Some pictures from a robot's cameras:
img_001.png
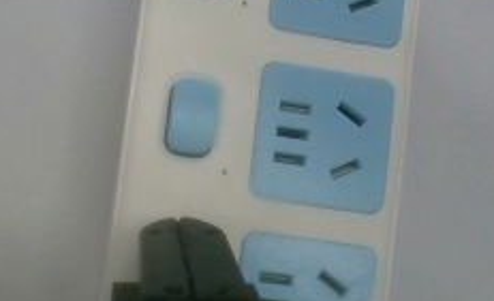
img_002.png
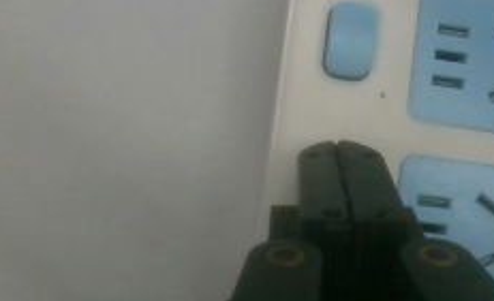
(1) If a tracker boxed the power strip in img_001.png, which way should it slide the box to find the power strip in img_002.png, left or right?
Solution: Right
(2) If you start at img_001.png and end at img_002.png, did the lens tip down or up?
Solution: Down
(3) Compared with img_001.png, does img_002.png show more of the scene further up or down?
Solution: Down
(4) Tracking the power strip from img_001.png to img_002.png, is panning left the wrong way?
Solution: Yes
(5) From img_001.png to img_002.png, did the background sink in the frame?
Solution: No
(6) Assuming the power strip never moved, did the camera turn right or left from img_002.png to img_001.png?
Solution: Right
